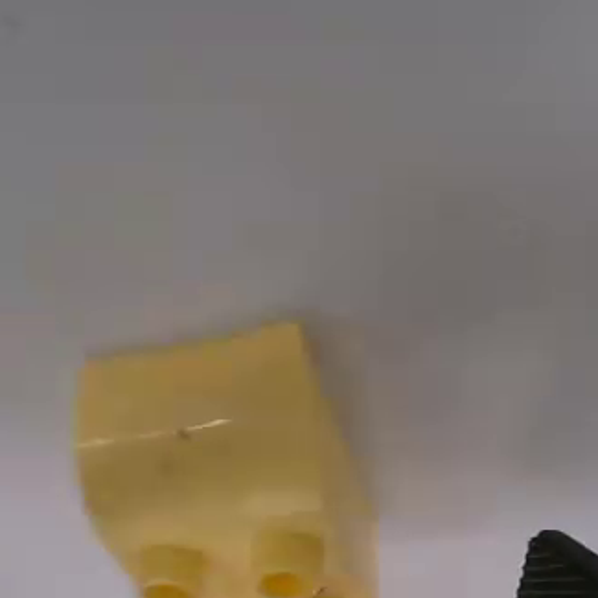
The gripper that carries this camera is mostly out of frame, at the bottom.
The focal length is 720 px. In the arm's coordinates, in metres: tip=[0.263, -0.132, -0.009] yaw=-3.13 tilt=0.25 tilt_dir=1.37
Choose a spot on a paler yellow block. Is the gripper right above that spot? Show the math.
Paler yellow block: at (212, 475)
Spot straight below the gripper: (251, 576)
Offset right in the picture ≈ -0.005 m
Offset up in the picture ≈ 0.016 m
Picture right, in the arm's axes = (cos(yaw), sin(yaw)) = (cos(-3.13), sin(-3.13)) = (-1.000, -0.012)
Picture up, in the arm's axes = (-sin(yaw), cos(yaw)) = (0.012, -1.000)
Move = offset right × picture right + offset up × picture up = -0.005 × (-1.000, -0.012) + 0.016 × (0.012, -1.000) = (0.005, -0.016) m
Goal = tip + move = (0.263, -0.132) + (0.005, -0.016) = (0.268, -0.148) m
Distance to move = √(0.005² + (-0.016)²) = 0.017 m
Lined up (within 0.02 m)? 0.017 < 0.02, so yes
